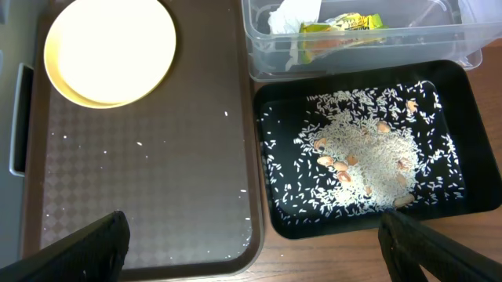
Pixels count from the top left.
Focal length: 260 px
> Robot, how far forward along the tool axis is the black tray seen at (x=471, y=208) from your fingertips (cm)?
17.5 centimetres.
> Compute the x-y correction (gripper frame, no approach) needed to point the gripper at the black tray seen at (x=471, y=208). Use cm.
27.0 centimetres to the right; 13.3 centimetres down.
